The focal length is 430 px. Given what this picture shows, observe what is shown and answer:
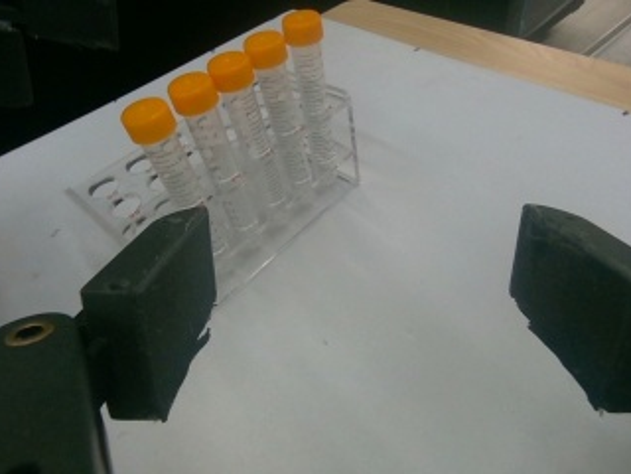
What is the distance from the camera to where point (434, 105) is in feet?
1.177

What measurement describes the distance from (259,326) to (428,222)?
12.6 cm

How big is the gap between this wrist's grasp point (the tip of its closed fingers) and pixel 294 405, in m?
0.130

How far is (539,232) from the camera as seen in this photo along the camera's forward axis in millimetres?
87

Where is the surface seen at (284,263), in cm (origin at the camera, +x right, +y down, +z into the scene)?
(-1.9, 1.7, 27.3)

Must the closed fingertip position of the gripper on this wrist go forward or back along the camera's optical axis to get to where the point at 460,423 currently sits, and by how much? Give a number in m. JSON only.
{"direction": "forward", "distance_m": 0.082}

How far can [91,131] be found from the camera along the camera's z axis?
0.418 m

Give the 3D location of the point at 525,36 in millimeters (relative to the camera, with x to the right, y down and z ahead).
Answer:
(761, -725, 1514)

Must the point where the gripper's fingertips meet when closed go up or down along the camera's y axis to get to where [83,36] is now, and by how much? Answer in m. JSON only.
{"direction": "up", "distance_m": 0.100}

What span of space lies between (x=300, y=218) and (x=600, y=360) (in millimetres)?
227

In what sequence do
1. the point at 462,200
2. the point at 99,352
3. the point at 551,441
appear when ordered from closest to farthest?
the point at 99,352, the point at 551,441, the point at 462,200

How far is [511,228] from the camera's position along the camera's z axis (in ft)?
0.857

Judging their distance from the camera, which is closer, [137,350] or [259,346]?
[137,350]

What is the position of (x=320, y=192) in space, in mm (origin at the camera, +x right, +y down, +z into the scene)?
(4, -31, 301)

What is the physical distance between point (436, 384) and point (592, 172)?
7.31 inches

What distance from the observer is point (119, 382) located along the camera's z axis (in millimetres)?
71

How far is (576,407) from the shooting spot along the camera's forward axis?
189mm

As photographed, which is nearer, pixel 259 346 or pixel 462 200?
pixel 259 346

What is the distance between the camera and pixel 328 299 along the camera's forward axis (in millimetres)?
251

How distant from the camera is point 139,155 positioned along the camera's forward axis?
0.848ft

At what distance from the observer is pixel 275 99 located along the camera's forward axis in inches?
9.11

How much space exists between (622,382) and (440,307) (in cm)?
16.5

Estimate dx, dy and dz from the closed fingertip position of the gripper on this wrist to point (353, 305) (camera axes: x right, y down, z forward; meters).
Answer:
(0.009, 0.032, 0.133)

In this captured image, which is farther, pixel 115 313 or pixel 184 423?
pixel 184 423

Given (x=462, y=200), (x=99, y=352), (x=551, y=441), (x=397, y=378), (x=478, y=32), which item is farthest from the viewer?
(x=478, y=32)

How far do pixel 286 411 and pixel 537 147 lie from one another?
25.0cm

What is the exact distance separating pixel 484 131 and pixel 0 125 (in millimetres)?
509
